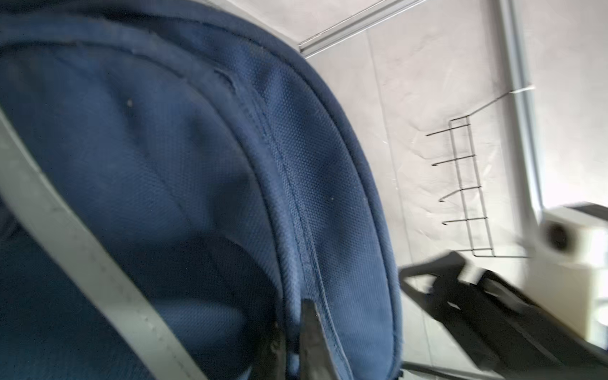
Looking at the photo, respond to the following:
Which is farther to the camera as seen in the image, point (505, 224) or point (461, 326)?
point (505, 224)

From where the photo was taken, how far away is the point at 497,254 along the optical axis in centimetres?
66.0

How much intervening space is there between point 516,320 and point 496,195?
55.2 cm

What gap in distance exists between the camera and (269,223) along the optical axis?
7.7 cm

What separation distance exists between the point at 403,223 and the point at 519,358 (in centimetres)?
59.1

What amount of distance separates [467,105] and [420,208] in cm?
28.0

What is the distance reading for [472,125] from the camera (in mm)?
627

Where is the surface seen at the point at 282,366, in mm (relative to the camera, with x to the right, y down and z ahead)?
(-6, 48, 71)

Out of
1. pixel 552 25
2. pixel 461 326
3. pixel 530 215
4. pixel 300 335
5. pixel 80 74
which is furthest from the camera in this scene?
pixel 530 215

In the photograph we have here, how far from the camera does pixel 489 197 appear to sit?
642 millimetres

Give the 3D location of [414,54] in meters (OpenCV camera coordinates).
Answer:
(0.296, -0.342, 0.650)

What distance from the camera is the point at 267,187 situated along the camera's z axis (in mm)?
76

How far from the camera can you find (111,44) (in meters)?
0.057

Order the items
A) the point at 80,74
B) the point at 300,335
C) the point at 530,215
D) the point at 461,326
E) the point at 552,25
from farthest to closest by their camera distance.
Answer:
the point at 530,215
the point at 552,25
the point at 461,326
the point at 300,335
the point at 80,74

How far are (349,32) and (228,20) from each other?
28.20 inches

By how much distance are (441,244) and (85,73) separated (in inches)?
32.25

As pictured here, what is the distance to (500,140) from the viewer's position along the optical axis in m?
0.609

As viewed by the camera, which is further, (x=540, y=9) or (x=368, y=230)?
(x=540, y=9)

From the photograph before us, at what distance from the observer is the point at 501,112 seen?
597 mm

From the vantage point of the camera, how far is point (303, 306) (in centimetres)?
8.3

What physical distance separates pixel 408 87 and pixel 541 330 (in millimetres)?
621

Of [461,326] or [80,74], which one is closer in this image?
[80,74]

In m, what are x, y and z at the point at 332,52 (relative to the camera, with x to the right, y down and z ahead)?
(0.087, -0.401, 0.735)
